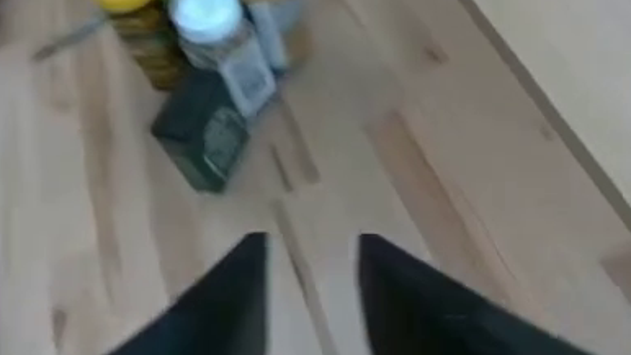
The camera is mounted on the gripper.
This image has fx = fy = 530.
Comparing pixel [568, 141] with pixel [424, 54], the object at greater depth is pixel [424, 54].
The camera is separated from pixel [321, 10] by 47.6cm.
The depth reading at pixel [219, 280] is 8.0cm.
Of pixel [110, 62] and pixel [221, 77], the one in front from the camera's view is pixel [221, 77].
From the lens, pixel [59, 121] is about 46.2cm away.
